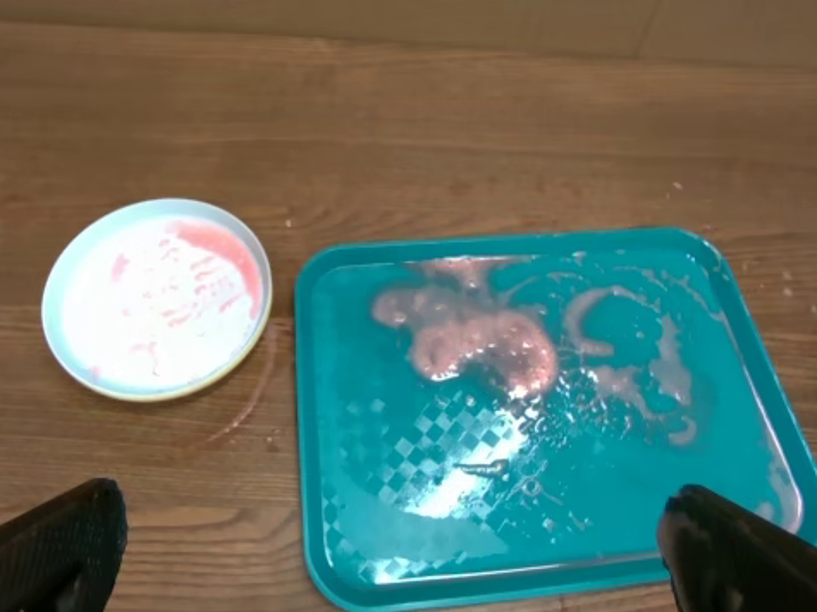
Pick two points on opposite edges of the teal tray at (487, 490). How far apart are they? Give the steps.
Physical span ~ 40.9 cm
Edges: (300, 435), (779, 387)
Span in pixels = sqrt((779 - 300)**2 + (435 - 387)**2) = 481 px
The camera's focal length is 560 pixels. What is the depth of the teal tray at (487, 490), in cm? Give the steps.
Depth = focal length * physical span / span in pixels = 560 * 40.9 / 481 = 47.6 cm
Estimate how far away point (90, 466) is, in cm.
42.4
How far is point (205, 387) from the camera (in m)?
0.459
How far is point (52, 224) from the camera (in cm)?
52.3
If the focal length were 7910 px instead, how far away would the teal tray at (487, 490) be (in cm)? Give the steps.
Depth = focal length * physical span / span in pixels = 7910 * 40.9 / 481 = 672.6 cm
